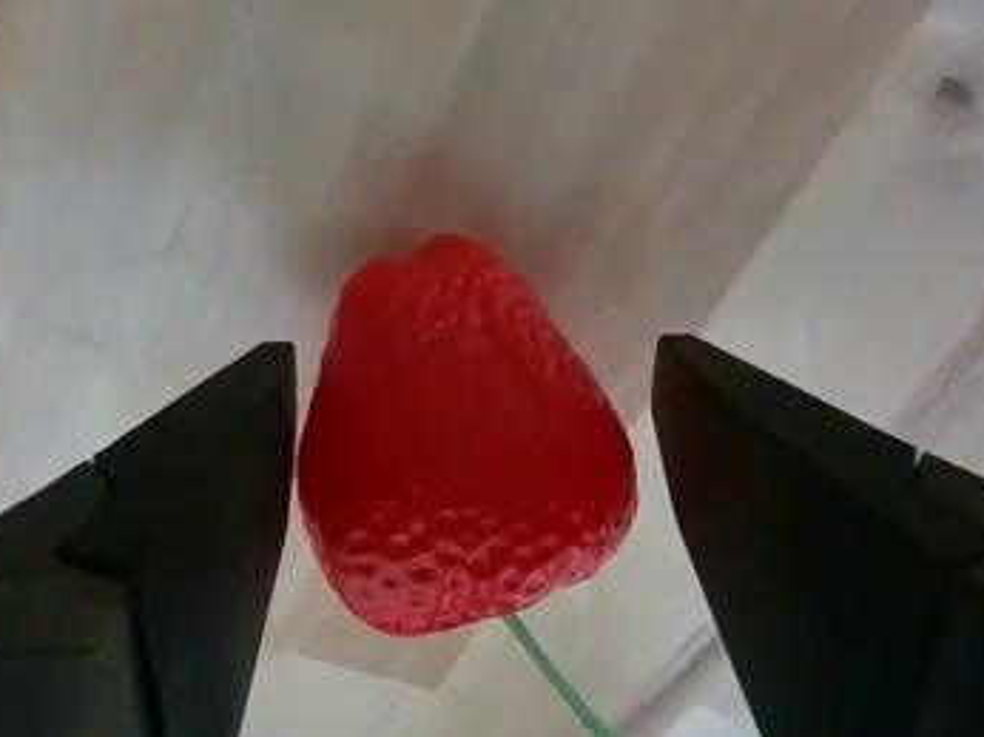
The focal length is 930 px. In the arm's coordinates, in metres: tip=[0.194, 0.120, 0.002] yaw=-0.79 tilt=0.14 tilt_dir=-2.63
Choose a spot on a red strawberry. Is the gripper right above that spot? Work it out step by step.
Red strawberry: at (464, 473)
Going straight down, the gripper lands at: (498, 389)
Offset right in the picture ~ -0.005 m
Offset up in the picture ~ 0.005 m, ignoring height (the point only appears below the landing spot because of the viewpoint)
Picture right, in the arm's axes = (cos(yaw), sin(yaw)) = (cos(-0.79), sin(-0.79)) = (0.704, -0.710)
Picture up, in the arm's axes = (-sin(yaw), cos(yaw)) = (0.710, 0.704)
Move = offset right * picture right + offset up * picture up = -0.005 * (0.704, -0.710) + 0.005 * (0.710, 0.704) = (0.000, 0.007) m
Target = tip + move = (0.194, 0.120) + (0.000, 0.007) = (0.194, 0.127) m
Length of the move = sqrt(0.000**2 + 0.007**2) = 0.007 m
Lined up (within 0.02 m)? 0.007 < 0.02, so yes
